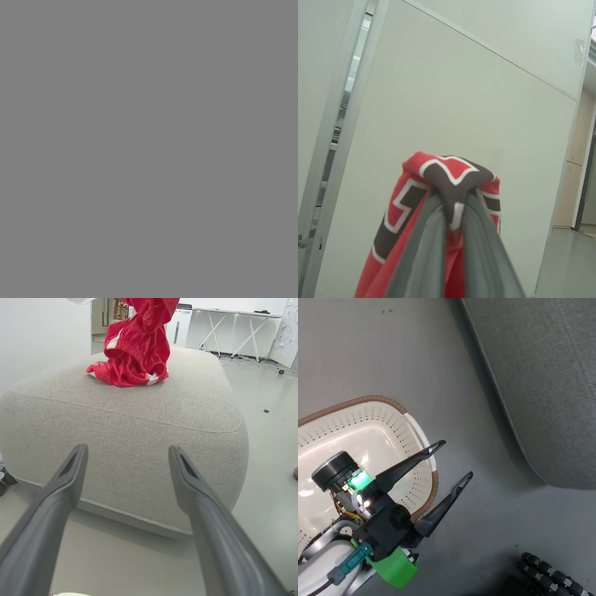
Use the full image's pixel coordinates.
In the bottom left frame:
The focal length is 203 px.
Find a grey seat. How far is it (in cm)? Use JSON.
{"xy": [125, 421], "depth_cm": 36.4}
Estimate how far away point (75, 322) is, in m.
1.097
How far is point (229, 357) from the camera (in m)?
3.468
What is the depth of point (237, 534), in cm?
6.1
